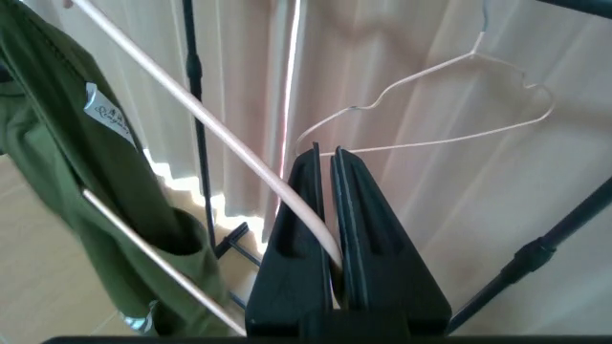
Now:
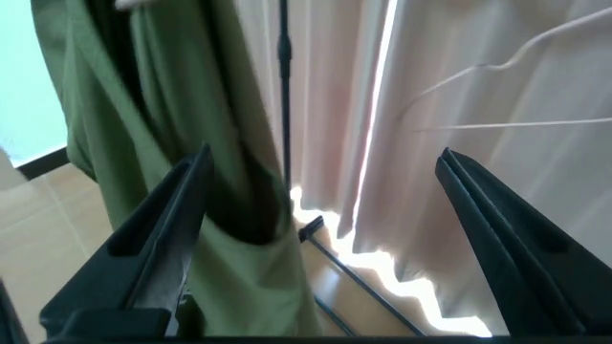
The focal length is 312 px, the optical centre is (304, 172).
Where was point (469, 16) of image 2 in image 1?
[360, 48]
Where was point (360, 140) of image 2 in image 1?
[276, 151]
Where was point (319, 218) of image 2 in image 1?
[244, 224]
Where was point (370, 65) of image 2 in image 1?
[280, 83]
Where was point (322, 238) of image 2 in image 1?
[247, 243]
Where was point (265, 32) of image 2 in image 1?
[177, 46]
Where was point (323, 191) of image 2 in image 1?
[246, 198]
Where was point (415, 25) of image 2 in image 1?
[316, 51]
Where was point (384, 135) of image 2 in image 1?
[298, 146]
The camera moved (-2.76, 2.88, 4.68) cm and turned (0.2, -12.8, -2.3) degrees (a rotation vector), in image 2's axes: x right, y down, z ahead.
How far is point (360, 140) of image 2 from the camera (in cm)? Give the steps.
Same point in image 1: (276, 151)
Lens distortion: small
Without the rotation = (276, 151) rotated by (-0.2, 12.8, 2.3) degrees = (347, 152)
Disparity in x = 347 - 360 = -13 px
Pixels from centre = 347 - 304 = 43 px
Depth = (focal length × move right - pixels from centre × move ahead) / disparity = (312 × (-2.76) - 43 × 4.68) / (-13) = (-861.12 - 201.24) / (-13) = -1062.36 / (-13) = 81.7 cm
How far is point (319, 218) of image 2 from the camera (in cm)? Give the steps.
Same point in image 1: (244, 224)
Lens distortion: small
Without the rotation = (244, 224) rotated by (-0.2, 12.8, 2.3) degrees = (312, 223)
Disparity in x = 312 - 319 = -7 px, too small to triangulate
Estimated depth ≈ 122.4 cm
